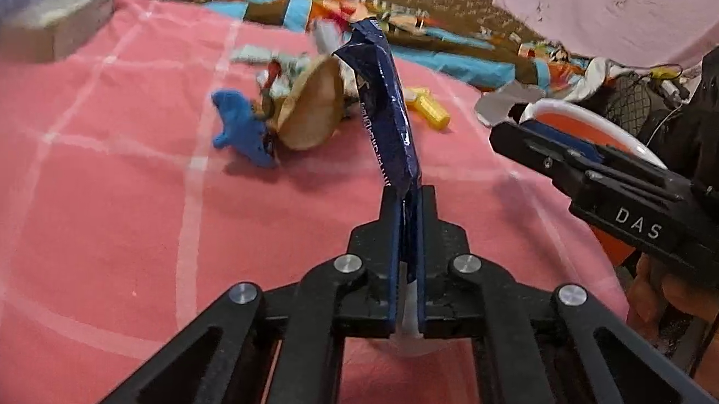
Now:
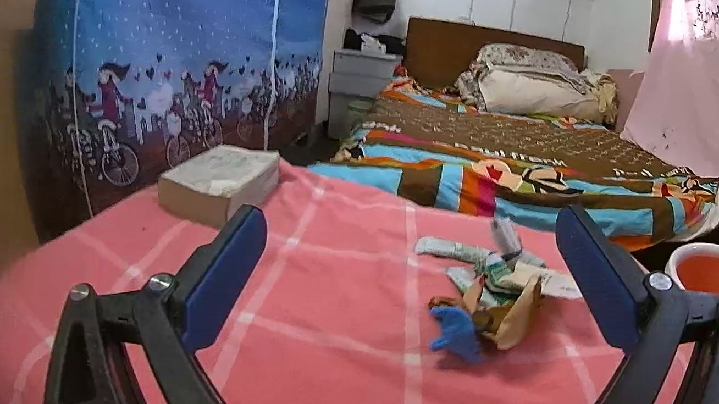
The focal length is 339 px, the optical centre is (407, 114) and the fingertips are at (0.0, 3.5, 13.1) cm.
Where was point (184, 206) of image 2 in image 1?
[19, 49]
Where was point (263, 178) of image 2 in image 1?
[93, 7]
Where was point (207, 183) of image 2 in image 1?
[37, 17]
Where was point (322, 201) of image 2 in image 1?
[147, 21]
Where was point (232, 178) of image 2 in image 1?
[61, 9]
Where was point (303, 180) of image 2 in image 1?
[134, 6]
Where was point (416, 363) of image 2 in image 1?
[203, 166]
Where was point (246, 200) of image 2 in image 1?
[73, 29]
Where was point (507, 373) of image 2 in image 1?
[302, 182]
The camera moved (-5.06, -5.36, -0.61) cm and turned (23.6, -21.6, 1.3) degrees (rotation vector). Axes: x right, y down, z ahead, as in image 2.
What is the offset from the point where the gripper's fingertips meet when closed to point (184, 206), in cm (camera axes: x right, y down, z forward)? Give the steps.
Same point in image 1: (19, 49)
Lens distortion: too large to triangulate
Depth ≈ 25.7 cm
Right of the camera ≈ -20.7 cm
Down from the camera ≈ 8.6 cm
Offset = (right, down, depth) − fingertips = (-20.7, 8.6, 25.7) − (0.0, 3.5, 13.1) = (-20.7, 5.1, 12.6) cm
Would closing now pinch that exact spot? no
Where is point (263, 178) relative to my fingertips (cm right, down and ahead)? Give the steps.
Same point in image 1: (93, 7)
Lens distortion: too large to triangulate
Depth ≈ 32.7 cm
Right of the camera ≈ -15.1 cm
Down from the camera ≈ 6.7 cm
Offset = (right, down, depth) − fingertips = (-15.1, 6.7, 32.7) − (0.0, 3.5, 13.1) = (-15.1, 3.2, 19.6) cm
Would closing now pinch that exact spot? no
